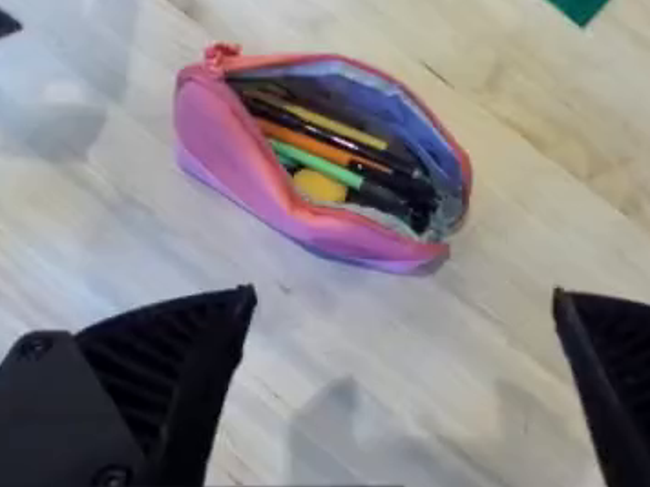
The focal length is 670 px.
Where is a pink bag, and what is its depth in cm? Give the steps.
Location: (349, 232)
Edges: (179, 77), (462, 219)
Span in pixels = √((462 - 179)² + (219 - 77)²) = 317 px
Actual span ≈ 21.4 cm
Depth = focal length × actual span / span in pixels = 670 × 21.4 / 317 = 45.2 cm
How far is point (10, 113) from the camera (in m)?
0.507
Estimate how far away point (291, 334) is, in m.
0.489
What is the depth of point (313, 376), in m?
0.484
